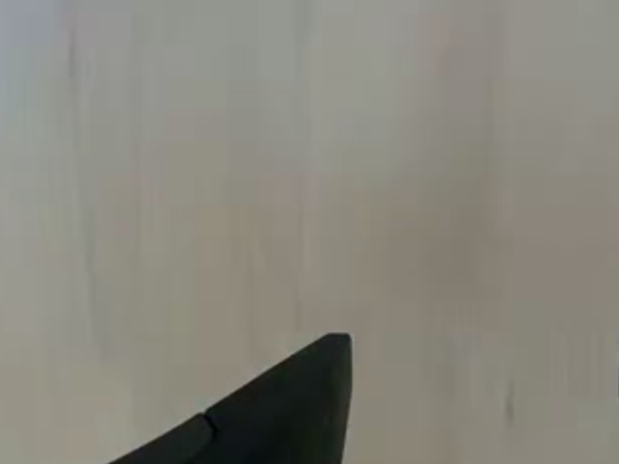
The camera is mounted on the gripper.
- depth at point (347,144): 17.0 centimeters
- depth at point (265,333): 18.4 centimeters
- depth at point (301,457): 7.9 centimeters
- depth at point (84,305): 19.7 centimeters
